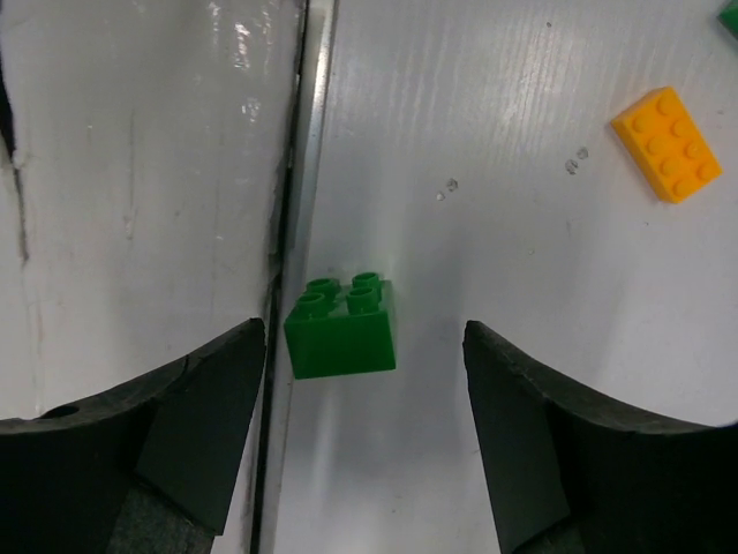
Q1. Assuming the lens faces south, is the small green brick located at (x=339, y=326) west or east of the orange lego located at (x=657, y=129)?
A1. east

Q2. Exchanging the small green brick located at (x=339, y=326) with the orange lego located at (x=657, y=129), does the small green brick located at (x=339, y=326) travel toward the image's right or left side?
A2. right

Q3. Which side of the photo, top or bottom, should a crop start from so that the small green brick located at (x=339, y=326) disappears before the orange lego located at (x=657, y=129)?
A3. bottom

